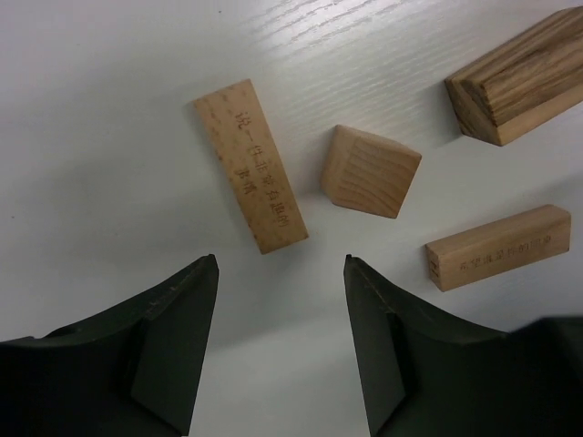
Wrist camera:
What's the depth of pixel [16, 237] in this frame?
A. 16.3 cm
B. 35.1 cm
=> A.
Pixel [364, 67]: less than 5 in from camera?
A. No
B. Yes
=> A.
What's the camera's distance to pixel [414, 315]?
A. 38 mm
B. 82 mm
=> B.
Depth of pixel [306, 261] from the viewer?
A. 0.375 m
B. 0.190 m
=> B.
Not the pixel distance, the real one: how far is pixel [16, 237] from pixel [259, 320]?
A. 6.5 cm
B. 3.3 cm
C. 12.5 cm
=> C.
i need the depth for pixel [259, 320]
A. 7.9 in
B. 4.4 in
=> A.
